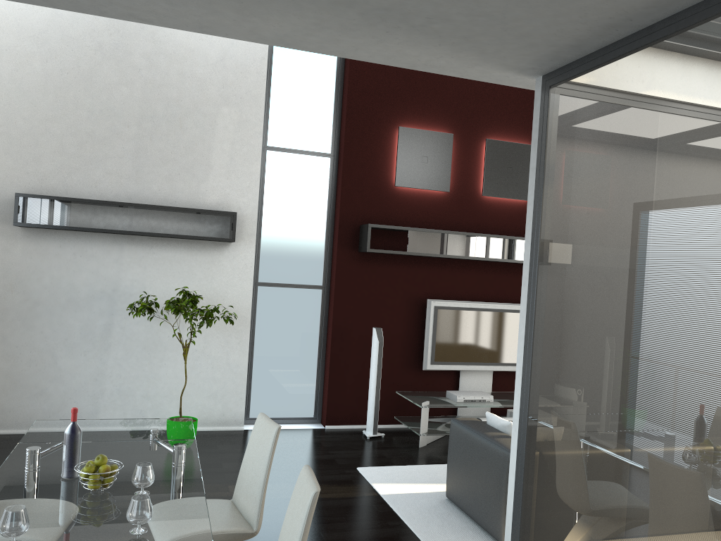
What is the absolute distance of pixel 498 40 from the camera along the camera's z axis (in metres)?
2.35

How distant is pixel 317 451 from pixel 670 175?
4777 millimetres

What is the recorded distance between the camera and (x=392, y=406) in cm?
717

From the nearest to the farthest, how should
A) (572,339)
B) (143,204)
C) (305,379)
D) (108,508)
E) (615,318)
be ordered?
(615,318)
(572,339)
(108,508)
(143,204)
(305,379)

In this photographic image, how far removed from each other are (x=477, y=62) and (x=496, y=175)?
496 cm

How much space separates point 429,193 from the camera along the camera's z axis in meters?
7.24

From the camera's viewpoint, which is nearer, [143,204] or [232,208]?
[143,204]

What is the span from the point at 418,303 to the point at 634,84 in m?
5.16

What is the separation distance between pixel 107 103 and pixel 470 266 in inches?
170

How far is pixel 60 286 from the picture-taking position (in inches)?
240

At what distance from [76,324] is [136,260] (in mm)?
841

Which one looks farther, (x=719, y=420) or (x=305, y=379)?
(x=305, y=379)

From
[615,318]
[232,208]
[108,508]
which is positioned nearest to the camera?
[615,318]

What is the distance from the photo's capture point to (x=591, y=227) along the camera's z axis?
2.36 m

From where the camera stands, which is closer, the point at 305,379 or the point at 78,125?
the point at 78,125

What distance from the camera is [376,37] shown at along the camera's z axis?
94.5 inches

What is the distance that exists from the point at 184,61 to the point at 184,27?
169 inches

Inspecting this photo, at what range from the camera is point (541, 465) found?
8.42 ft

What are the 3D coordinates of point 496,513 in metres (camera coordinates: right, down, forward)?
(0.91, 1.64, 4.21)

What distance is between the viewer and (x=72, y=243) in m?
6.11

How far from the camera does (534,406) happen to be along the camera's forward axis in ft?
8.64

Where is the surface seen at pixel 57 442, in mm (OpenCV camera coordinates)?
(-1681, 951, 3463)

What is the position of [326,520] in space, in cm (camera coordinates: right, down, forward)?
(-24, 178, 444)
